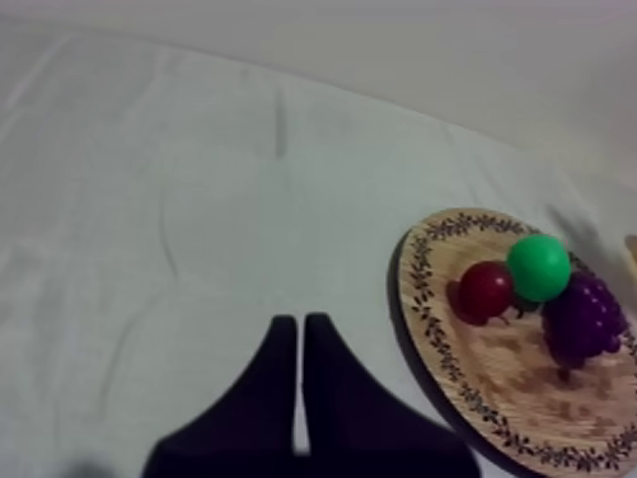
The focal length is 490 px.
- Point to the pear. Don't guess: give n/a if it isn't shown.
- n/a
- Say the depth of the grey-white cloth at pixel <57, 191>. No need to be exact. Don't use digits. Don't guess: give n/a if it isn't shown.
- thirty-seven centimetres
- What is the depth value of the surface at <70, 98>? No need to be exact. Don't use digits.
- forty-six centimetres
